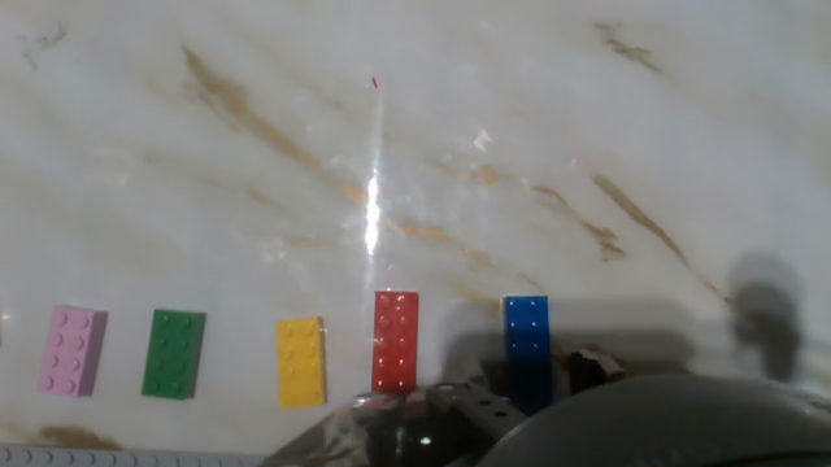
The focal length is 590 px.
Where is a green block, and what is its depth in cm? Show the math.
Position in the image: (174, 348)
Edge pixels: (167, 397), (180, 311)
Size in pixels = √((180 − 167)² + (397 − 311)²) = 87 px
Actual size ≈ 3.2 cm
Distance = focal length × actual size / size in pixels = 590 × 3.2 / 87 = 21.7 cm
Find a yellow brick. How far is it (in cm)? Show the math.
Position in the image: (301, 371)
Edge pixels: (298, 320), (303, 405)
Size in pixels = √((303 − 298)² + (405 − 320)²) = 85 px
Actual size ≈ 3.2 cm
Distance = focal length × actual size / size in pixels = 590 × 3.2 / 85 = 22.2 cm
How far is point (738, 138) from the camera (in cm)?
23.6
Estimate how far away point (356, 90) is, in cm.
23.7
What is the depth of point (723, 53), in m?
0.238
